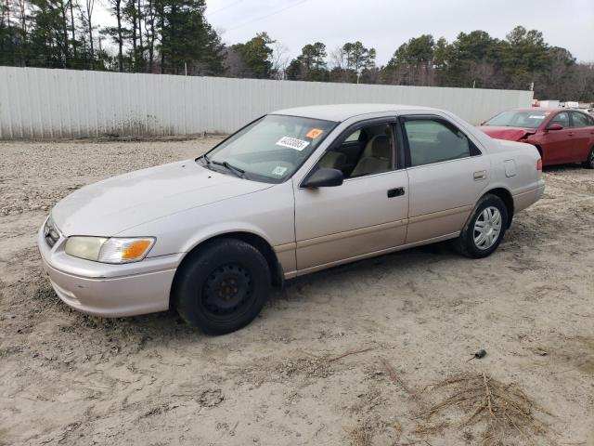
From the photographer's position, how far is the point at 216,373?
125 inches

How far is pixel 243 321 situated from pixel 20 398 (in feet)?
4.86

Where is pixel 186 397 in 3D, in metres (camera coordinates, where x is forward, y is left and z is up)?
(2.96, 0.66, -1.03)

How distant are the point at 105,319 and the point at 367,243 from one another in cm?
219

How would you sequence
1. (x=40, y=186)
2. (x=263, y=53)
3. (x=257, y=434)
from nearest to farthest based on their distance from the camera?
(x=257, y=434)
(x=40, y=186)
(x=263, y=53)

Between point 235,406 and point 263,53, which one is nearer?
point 235,406

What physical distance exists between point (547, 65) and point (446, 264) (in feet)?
246

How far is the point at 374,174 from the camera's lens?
430 cm

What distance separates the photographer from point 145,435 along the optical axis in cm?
263

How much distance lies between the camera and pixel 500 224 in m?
5.30

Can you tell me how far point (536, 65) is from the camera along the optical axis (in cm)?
6919

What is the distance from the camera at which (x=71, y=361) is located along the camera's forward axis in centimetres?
328

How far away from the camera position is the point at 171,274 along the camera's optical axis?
3.32 m

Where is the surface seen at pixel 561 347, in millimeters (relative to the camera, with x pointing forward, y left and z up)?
(3572, -1892, -888)

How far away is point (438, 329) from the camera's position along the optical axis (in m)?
3.80

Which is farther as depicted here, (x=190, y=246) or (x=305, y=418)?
(x=190, y=246)

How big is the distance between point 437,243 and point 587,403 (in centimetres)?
280

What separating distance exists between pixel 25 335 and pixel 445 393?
2895mm

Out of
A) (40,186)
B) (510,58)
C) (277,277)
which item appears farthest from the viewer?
(510,58)

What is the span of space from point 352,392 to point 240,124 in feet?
51.6

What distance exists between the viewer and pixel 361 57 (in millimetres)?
65562

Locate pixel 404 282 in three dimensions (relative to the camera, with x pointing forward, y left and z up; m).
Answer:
(4.70, -1.01, -0.56)
